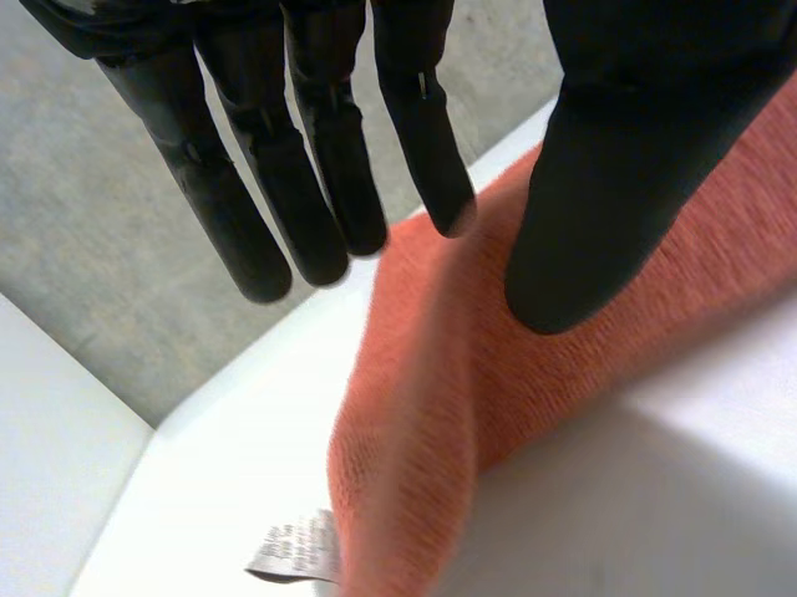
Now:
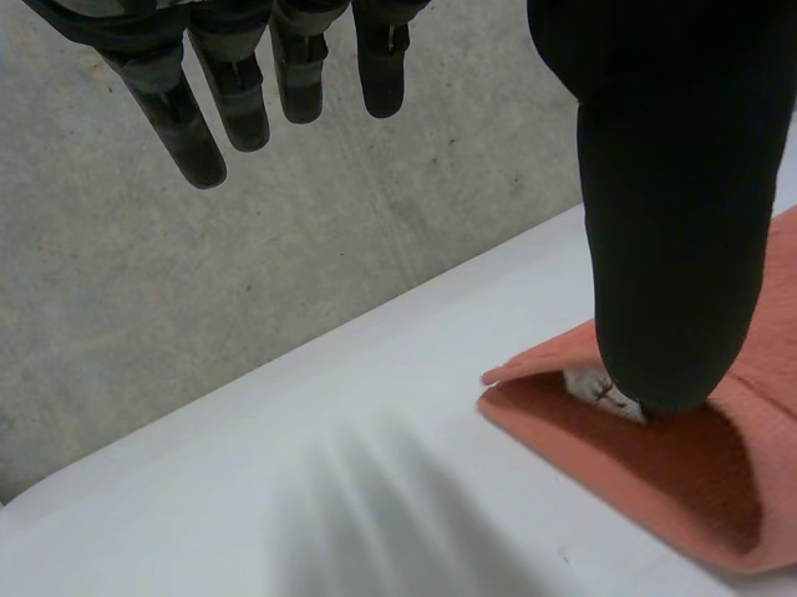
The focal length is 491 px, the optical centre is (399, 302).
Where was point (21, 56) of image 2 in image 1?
out of view
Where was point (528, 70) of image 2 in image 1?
out of view
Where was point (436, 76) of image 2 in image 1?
out of view
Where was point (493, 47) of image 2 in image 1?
out of view
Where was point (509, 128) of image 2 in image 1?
out of view
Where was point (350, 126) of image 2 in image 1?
out of view
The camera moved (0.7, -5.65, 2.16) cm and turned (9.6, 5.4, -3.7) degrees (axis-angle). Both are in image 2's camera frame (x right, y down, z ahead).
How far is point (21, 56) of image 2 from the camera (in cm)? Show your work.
Same point in image 1: out of view, so can't triangulate
Depth by eye ≈ 52.0 cm
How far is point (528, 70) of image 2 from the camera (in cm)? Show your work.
Same point in image 1: out of view, so can't triangulate
Depth by eye ≈ 72.1 cm
